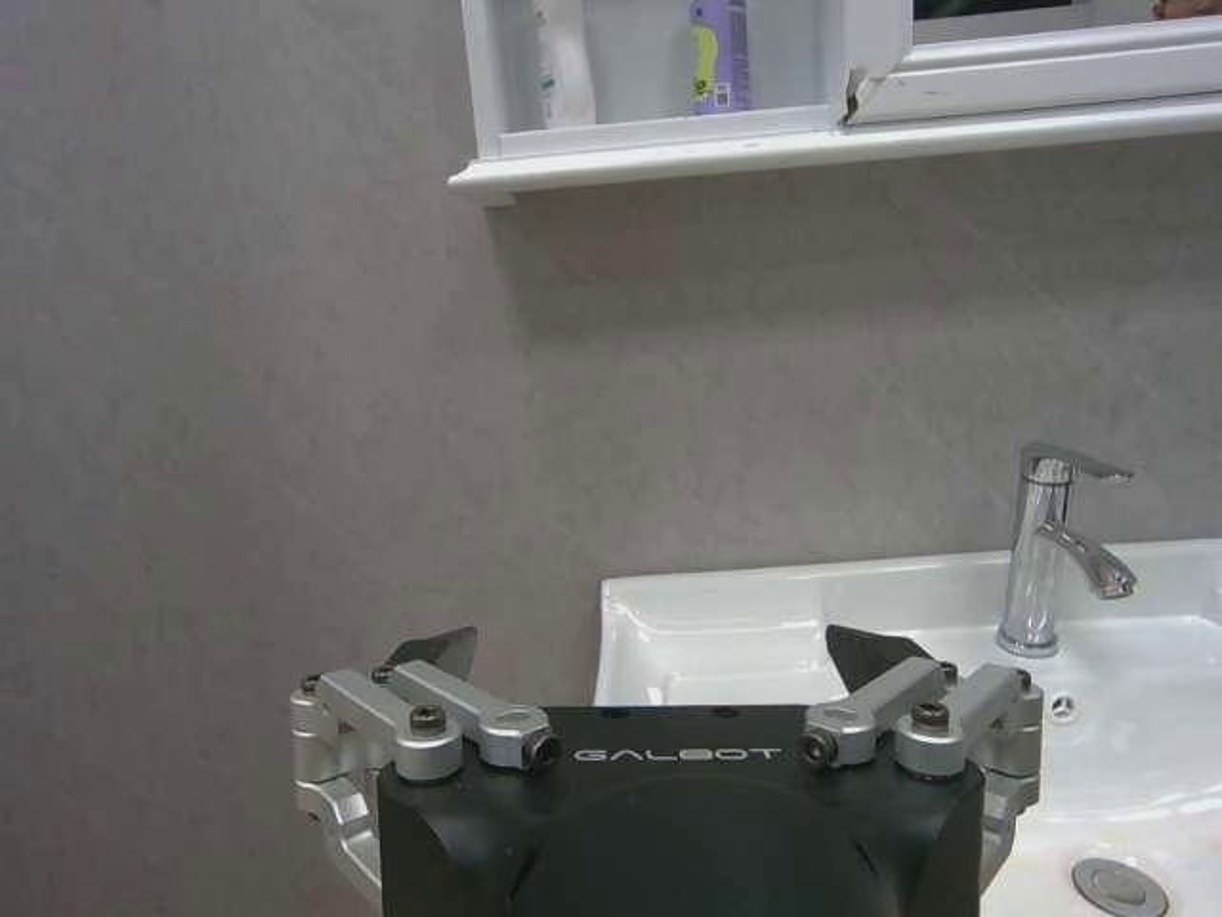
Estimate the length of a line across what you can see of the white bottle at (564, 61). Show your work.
True span: about 3.7 cm
Edge pixels: (540, 64), (588, 60)
Span in the image = sqrt((588 - 540)^2 + (64 - 60)^2) = 48 px
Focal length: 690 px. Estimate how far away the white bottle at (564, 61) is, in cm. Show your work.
Depth = focal length * true span / span in the image = 690 * 3.7 / 48 = 53.2 cm
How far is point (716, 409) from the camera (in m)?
0.649
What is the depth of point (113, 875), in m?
0.808
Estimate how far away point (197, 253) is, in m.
0.625
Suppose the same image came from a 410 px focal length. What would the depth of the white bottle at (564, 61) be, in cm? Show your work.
Depth = focal length * true span / span in the image = 410 * 3.7 / 48 = 31.6 cm
